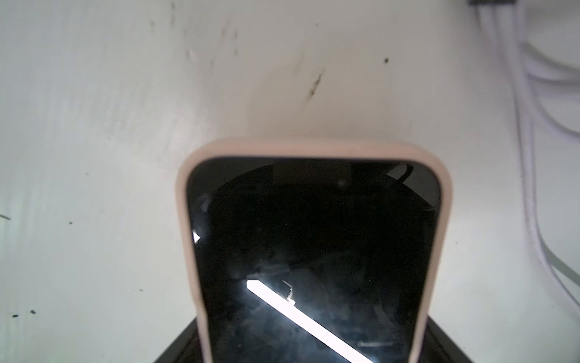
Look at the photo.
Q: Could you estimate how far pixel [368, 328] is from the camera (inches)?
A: 3.0 inches
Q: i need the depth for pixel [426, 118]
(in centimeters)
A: 8.8 centimeters
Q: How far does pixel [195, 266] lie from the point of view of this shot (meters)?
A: 0.075 meters
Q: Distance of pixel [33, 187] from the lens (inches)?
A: 4.4 inches
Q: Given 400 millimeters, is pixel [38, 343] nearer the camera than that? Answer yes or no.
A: yes
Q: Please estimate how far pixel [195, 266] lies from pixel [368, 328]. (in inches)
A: 2.2 inches
